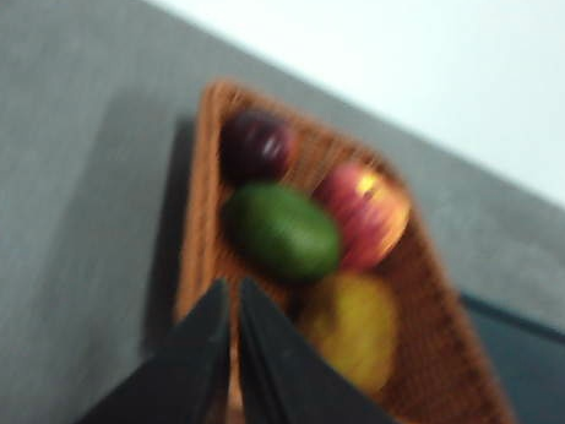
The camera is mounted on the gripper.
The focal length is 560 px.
**Question:** Edge to edge, how wide is the green fruit at pixel (282, 232) (centimeters)? A rough figure will do. Just the number.
**Answer:** 6

**Question:** Measure the green fruit at pixel (282, 232) for me, longest side. Give it in centimeters. A rough figure will do. Just the number.
**Answer:** 8

**Question:** Range to the wicker basket at pixel (201, 234) (centimeters)? A rough figure will do. Just the number.
**Answer:** 29

**Question:** Who's farther from the camera here, the golden fruit at pixel (351, 327) or the red-yellow apple at pixel (363, 213)?
**Answer:** red-yellow apple

**Question:** Roughly how far is the green fruit at pixel (282, 232) from the red-yellow apple at pixel (363, 213) in the actual scene (centimeters)? A rough figure will do. Just the number.
**Answer:** 7

